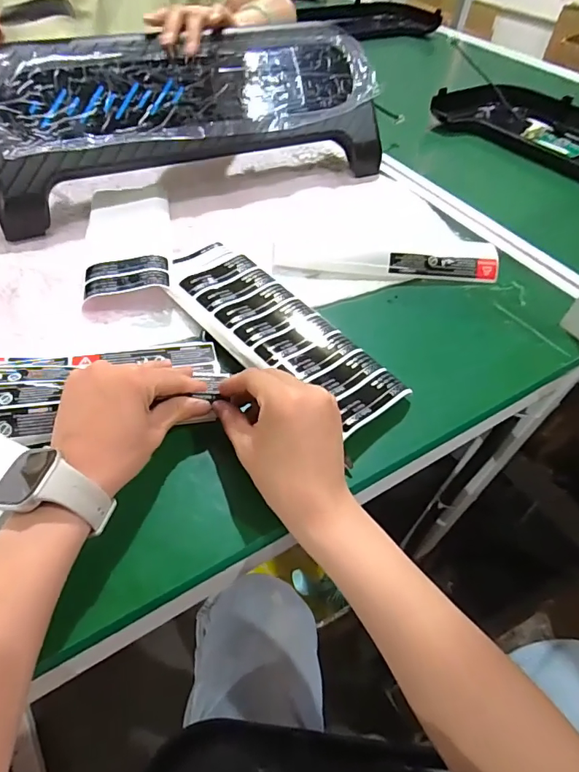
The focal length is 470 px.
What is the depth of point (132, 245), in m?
0.507
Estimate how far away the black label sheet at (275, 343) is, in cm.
43.3
